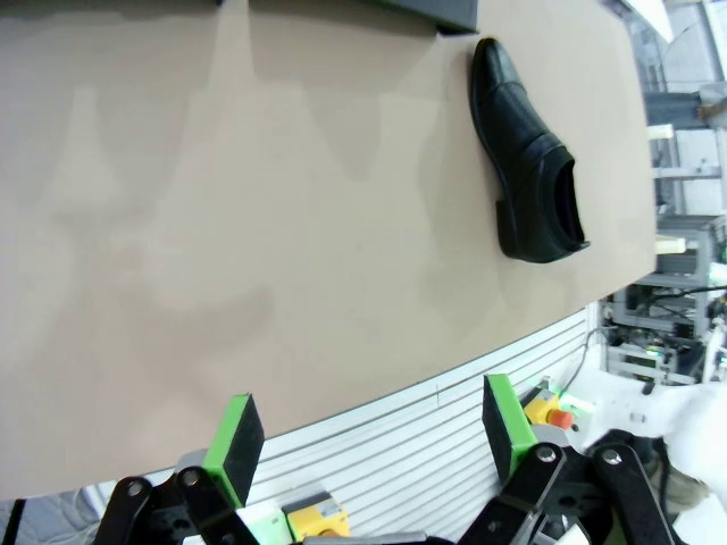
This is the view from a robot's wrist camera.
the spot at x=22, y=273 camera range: 22.9 cm
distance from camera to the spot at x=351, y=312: 38.1 cm
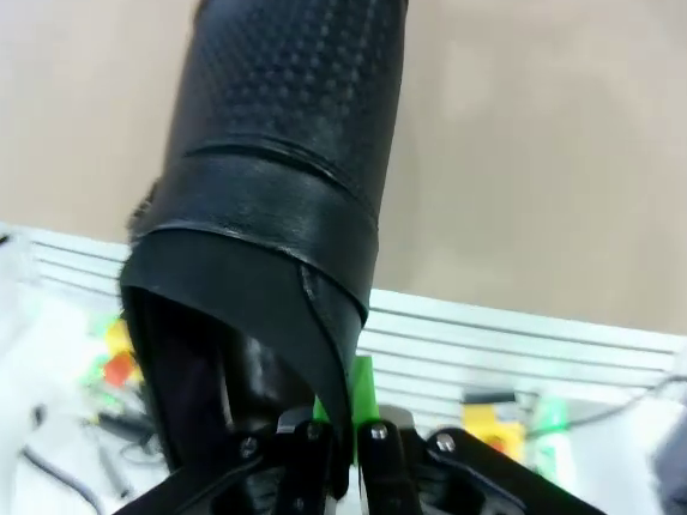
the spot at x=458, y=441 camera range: 10.2 cm
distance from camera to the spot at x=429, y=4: 22.8 cm
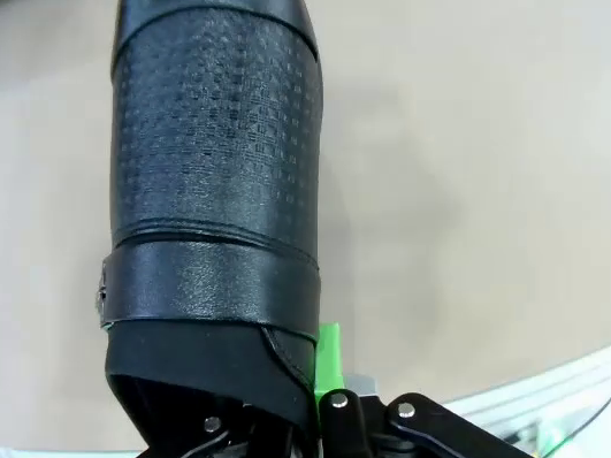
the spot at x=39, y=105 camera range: 23.8 cm
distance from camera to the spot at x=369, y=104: 25.1 cm
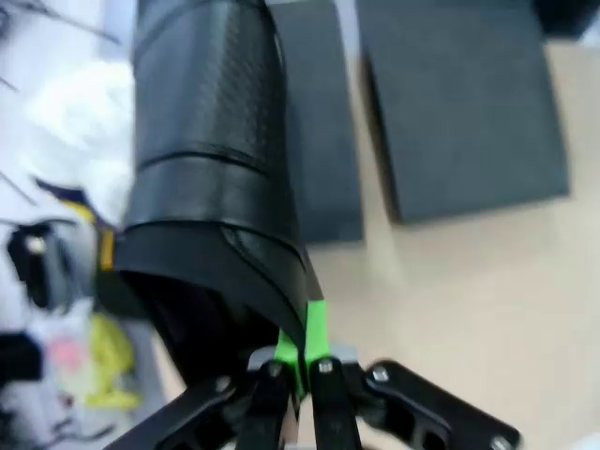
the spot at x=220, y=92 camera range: 12.4 cm
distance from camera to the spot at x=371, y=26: 29.3 cm
